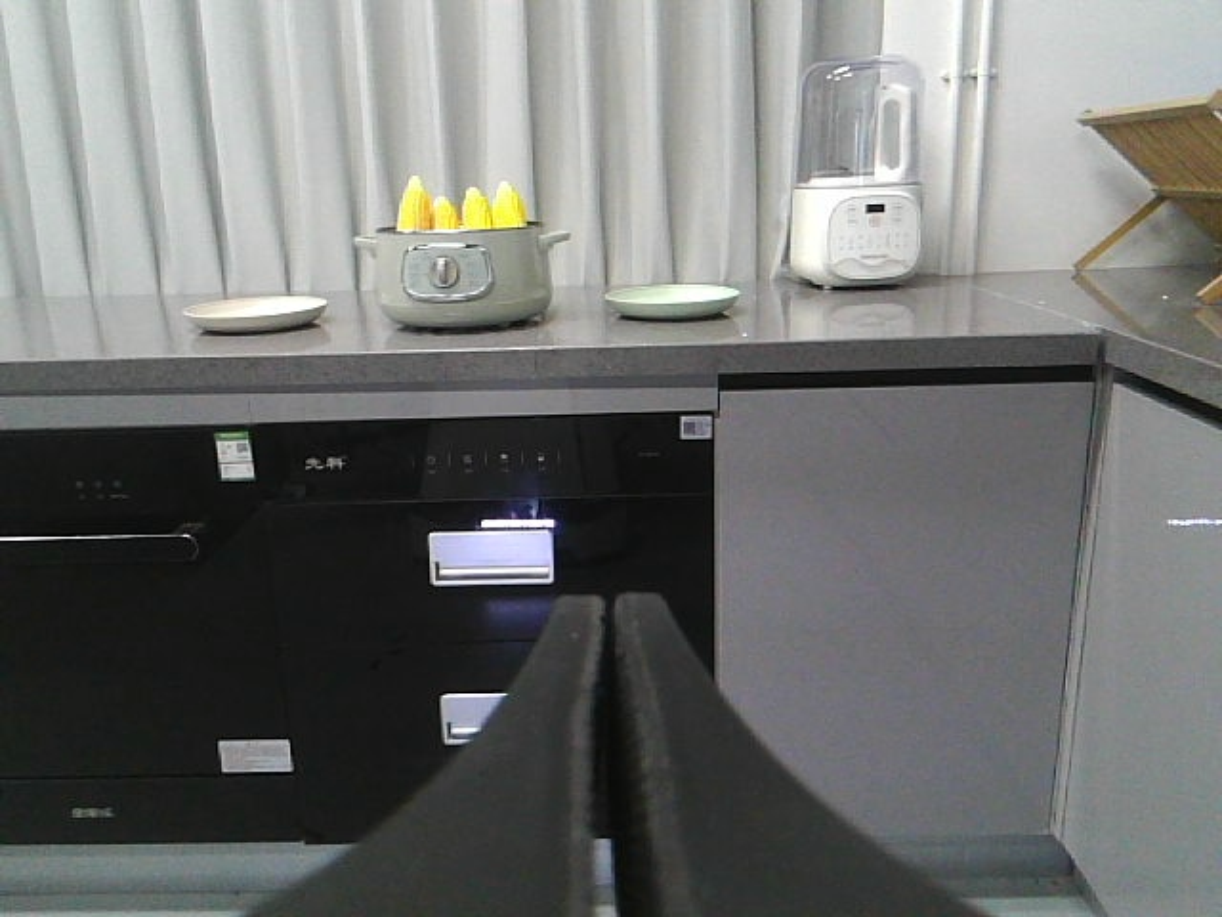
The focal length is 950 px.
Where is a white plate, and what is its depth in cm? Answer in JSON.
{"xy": [707, 295], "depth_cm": 144.5}
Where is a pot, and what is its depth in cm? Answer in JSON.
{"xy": [443, 277], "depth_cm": 123.5}
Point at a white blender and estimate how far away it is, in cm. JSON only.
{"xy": [854, 211], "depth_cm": 153.1}
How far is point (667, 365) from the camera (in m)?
1.167
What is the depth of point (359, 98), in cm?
169.6
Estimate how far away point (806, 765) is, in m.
1.336
